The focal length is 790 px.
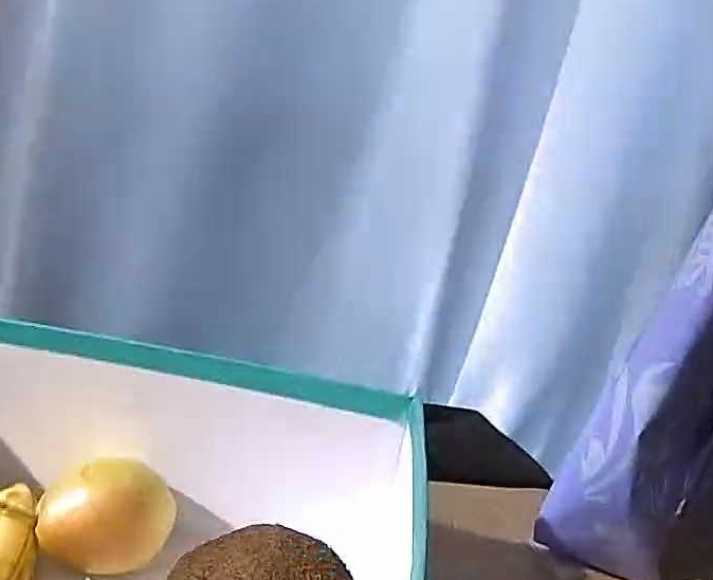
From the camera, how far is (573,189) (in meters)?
0.534

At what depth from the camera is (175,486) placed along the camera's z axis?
15.26 inches

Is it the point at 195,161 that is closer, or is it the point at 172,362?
the point at 172,362

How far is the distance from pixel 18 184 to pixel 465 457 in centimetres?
36.2

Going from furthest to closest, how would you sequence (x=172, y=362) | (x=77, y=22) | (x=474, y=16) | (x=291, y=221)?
1. (x=291, y=221)
2. (x=474, y=16)
3. (x=77, y=22)
4. (x=172, y=362)

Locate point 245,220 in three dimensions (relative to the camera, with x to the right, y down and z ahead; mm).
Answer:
(-74, -48, 535)

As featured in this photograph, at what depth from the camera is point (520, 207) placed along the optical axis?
0.552 metres

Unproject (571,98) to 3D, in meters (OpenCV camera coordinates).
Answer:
(0.147, -0.132, 0.515)

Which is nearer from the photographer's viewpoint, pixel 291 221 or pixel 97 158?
pixel 97 158

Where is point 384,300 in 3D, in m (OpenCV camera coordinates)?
(0.020, 0.007, 0.574)

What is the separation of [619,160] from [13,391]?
1.347 ft

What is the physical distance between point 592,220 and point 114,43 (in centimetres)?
33.8

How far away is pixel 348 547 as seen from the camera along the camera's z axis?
390 mm

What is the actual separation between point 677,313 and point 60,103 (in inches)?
14.88

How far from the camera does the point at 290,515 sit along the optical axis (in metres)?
0.388

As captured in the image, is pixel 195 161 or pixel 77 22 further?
pixel 195 161

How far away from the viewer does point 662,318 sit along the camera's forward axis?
379 mm

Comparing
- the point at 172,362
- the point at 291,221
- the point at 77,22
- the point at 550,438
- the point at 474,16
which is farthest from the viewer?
the point at 550,438

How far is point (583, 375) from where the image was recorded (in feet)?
1.950

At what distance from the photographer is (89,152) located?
0.487 m

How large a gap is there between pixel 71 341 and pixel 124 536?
0.098 m

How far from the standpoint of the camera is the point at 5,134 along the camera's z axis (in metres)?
0.476

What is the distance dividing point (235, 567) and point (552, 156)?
45.8cm
